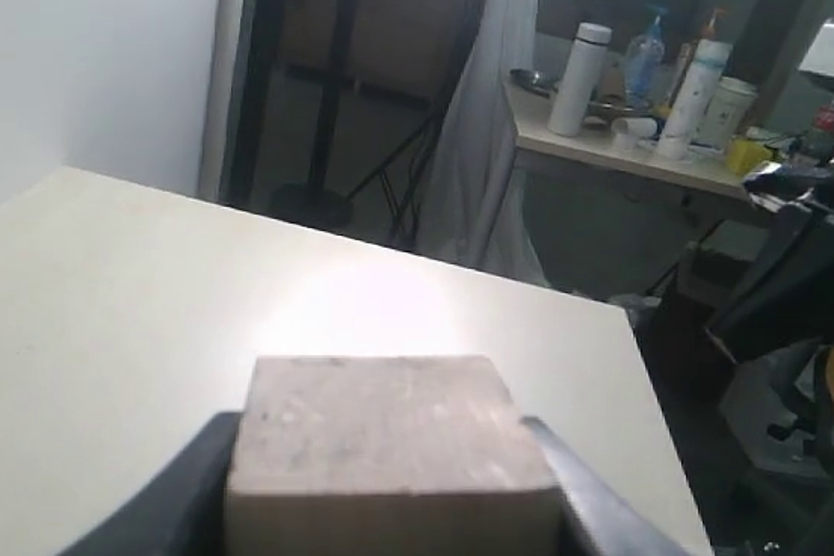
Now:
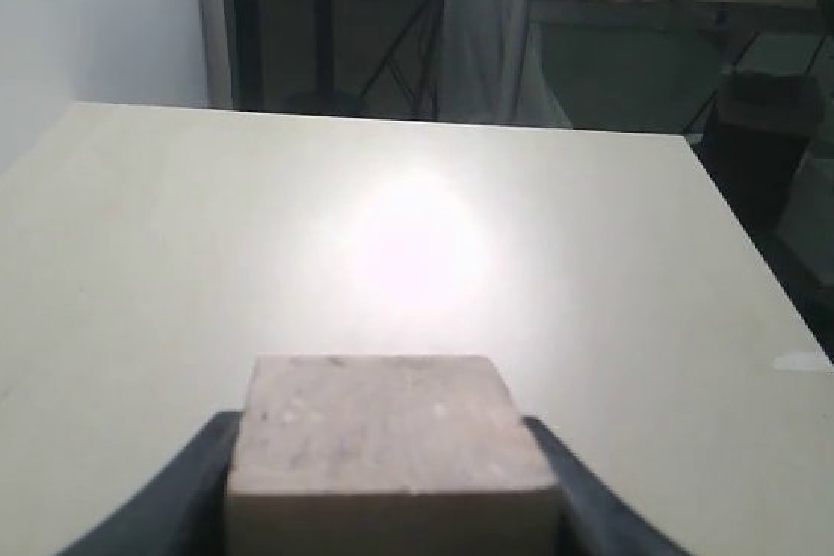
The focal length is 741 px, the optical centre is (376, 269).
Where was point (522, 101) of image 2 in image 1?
[495, 235]
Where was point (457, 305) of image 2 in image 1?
hidden
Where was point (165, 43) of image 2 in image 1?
[166, 123]
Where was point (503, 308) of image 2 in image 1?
hidden
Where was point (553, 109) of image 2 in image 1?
[525, 247]
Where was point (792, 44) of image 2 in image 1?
[755, 233]
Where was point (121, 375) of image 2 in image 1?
[35, 447]
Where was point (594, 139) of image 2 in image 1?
[542, 296]
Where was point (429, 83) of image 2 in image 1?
[414, 199]
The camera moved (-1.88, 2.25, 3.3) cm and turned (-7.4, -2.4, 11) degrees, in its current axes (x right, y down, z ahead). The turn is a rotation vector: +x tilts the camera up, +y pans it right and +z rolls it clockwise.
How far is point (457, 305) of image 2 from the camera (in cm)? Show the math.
Match in image 1: hidden, so can't triangulate
Depth by eye ≈ 56.9 cm
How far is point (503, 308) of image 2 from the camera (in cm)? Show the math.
Match in image 1: hidden, so can't triangulate
Depth by eye ≈ 57.0 cm
